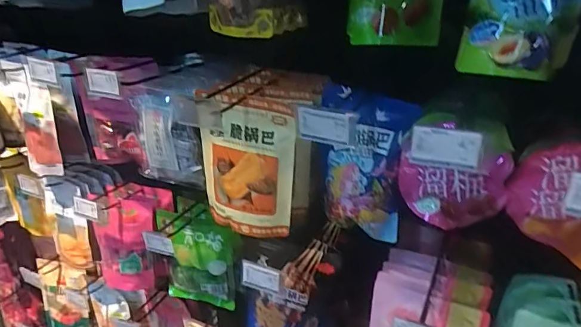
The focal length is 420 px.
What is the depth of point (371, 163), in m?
0.67
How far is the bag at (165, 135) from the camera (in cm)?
84.7
